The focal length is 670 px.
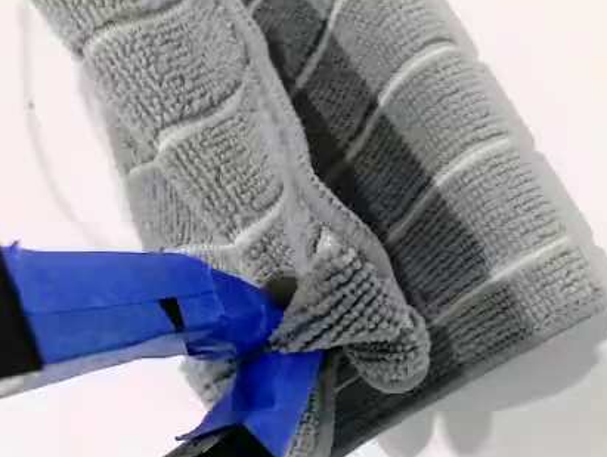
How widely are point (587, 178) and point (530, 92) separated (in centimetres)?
2.6

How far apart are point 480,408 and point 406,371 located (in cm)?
4.0

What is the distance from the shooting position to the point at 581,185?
15.7cm

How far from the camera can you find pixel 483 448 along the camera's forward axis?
0.170 meters

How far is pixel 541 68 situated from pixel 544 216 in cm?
4.2

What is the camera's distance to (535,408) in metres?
0.162

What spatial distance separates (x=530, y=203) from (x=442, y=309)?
31 mm

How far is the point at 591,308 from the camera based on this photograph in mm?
138

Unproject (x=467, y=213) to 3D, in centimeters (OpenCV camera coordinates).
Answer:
(3.7, -0.3, 14.7)

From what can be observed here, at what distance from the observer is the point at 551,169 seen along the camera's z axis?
16.1 cm

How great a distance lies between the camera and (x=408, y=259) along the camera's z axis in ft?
0.516

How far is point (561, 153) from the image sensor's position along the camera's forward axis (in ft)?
0.524

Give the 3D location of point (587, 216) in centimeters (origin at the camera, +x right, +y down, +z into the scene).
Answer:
(6.8, -0.3, 15.6)

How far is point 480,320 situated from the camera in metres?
0.147

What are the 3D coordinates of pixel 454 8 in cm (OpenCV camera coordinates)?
(3.9, -5.6, 17.3)

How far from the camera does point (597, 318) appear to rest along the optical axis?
0.498ft
